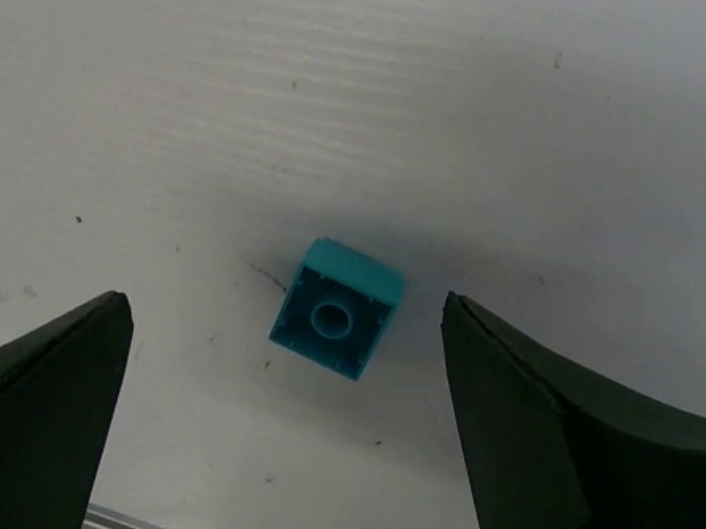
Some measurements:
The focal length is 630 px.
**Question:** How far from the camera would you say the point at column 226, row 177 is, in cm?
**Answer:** 20.2 centimeters.

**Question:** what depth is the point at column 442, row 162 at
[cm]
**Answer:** 18.7 centimeters.

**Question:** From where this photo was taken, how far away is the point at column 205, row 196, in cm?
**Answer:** 20.6 centimeters.

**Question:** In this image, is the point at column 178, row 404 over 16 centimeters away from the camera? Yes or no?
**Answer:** Yes.

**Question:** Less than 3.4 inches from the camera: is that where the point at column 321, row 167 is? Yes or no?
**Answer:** No.

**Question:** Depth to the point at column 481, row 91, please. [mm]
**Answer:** 177 millimeters.

